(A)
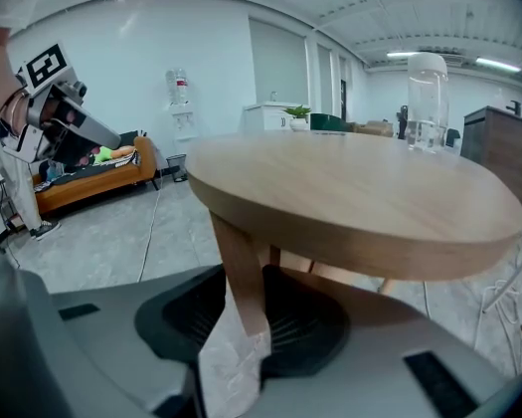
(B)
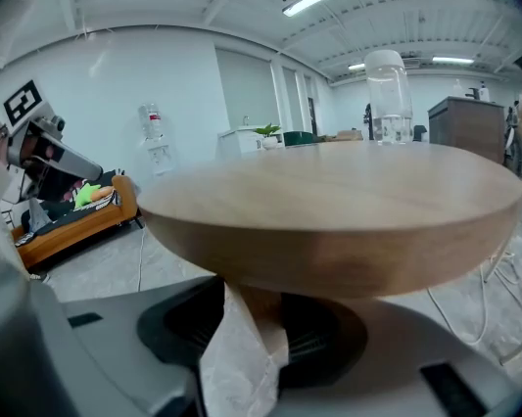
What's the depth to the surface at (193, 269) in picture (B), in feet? 2.1 ft.
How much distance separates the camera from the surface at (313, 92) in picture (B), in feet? 12.2 ft.
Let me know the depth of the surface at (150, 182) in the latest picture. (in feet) 5.2 ft.
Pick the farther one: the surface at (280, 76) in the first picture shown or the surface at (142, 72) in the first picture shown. The surface at (280, 76) in the first picture shown.
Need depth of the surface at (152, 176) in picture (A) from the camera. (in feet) 3.8 ft.
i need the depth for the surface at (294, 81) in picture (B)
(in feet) 10.3 ft.
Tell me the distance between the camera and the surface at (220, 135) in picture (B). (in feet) 6.7 ft.
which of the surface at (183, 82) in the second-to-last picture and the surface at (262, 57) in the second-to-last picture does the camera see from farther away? The surface at (262, 57) in the second-to-last picture.
